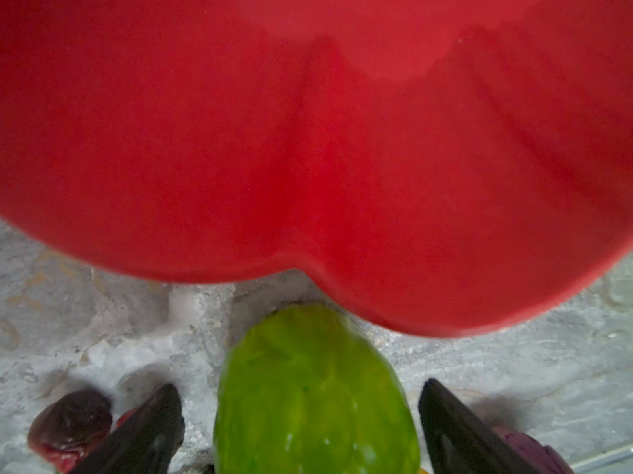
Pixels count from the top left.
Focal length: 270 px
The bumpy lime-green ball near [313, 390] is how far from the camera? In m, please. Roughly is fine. 0.07 meters
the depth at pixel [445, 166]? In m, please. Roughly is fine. 0.08 meters
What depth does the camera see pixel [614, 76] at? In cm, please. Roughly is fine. 9 centimeters
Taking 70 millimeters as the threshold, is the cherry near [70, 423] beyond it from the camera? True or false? True
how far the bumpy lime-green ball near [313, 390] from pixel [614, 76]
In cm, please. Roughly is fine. 12 centimeters
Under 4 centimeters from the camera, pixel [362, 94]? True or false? False
